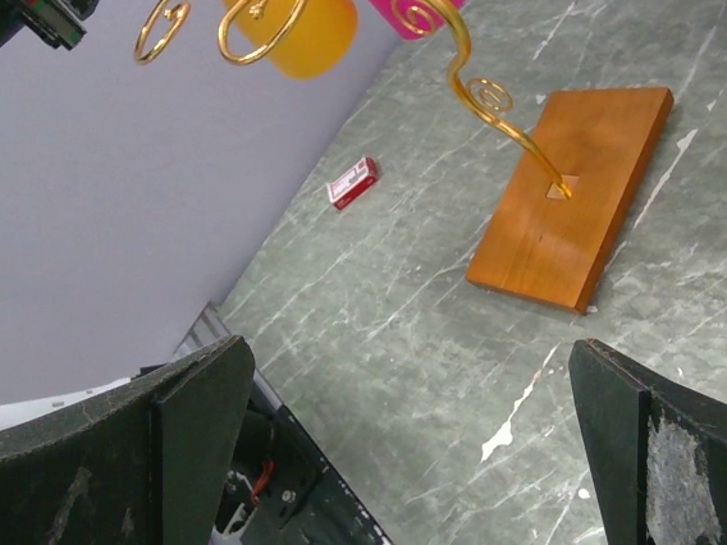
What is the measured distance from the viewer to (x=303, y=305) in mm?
699

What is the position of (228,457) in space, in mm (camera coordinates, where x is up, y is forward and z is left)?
(-44, 137, 32)

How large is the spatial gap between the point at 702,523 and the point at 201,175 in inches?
30.58

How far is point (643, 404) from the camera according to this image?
0.305ft

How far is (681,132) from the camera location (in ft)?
1.45

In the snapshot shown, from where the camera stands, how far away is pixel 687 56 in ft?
1.54

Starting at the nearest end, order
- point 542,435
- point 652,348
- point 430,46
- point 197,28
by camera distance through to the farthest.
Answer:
point 652,348 → point 542,435 → point 197,28 → point 430,46

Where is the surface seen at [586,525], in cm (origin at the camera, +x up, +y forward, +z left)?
(-17.4, 36.2, -15.3)

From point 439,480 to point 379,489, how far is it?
6.6 cm

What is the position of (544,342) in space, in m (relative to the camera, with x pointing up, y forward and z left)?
(-0.058, 0.446, -0.151)

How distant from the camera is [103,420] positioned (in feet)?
0.30

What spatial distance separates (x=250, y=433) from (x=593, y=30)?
0.55 m

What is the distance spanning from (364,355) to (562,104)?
32.1cm

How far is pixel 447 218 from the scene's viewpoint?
0.59 m

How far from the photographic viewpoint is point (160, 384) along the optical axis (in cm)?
11.1

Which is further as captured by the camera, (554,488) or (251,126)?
(251,126)

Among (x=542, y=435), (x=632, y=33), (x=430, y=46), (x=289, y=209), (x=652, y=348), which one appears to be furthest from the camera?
(x=289, y=209)

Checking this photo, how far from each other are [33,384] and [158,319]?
16.9 cm

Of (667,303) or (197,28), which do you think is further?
(197,28)

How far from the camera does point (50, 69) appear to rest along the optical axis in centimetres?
66.2

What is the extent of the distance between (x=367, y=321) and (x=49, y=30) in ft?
1.23

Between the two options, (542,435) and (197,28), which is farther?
(197,28)

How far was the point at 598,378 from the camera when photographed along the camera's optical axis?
0.12 metres
